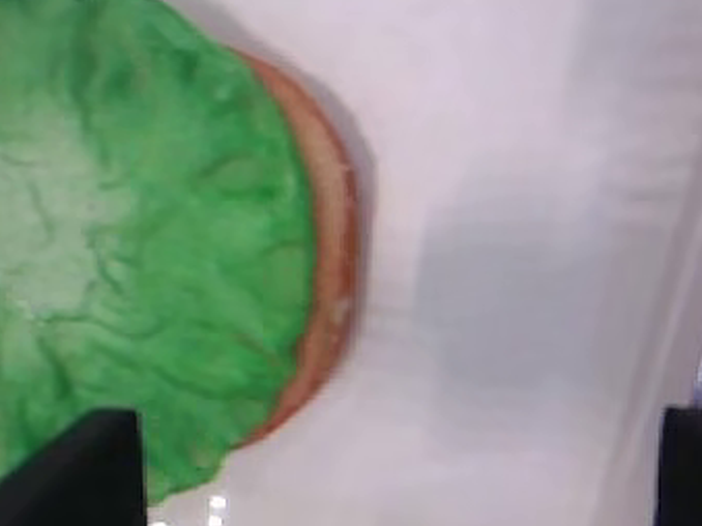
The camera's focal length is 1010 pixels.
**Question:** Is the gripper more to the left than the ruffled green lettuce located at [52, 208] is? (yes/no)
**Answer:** no

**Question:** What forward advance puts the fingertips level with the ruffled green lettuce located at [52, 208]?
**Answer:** 10.6 cm

